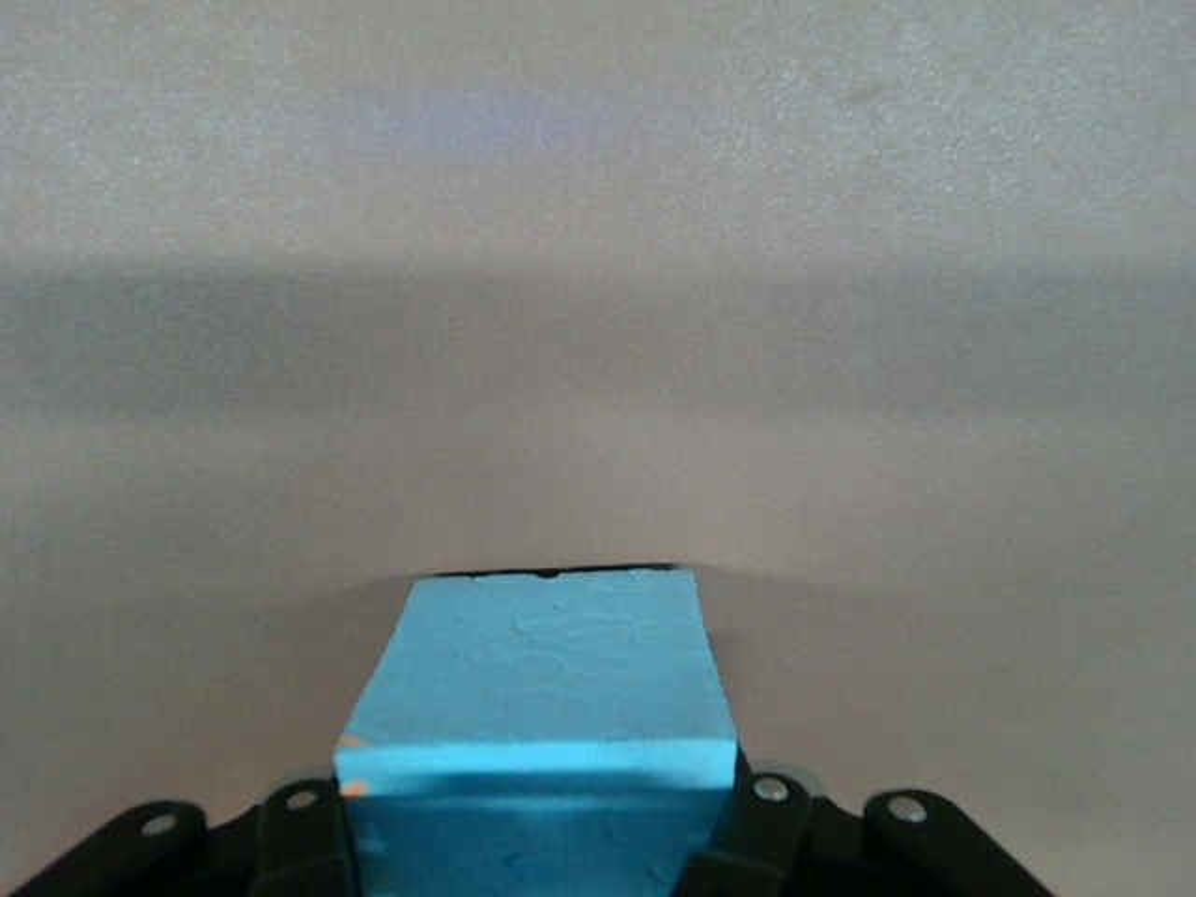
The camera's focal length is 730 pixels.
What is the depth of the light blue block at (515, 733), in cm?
11.1
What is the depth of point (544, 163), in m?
0.143
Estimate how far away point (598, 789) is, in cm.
10.9
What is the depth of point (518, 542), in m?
0.166
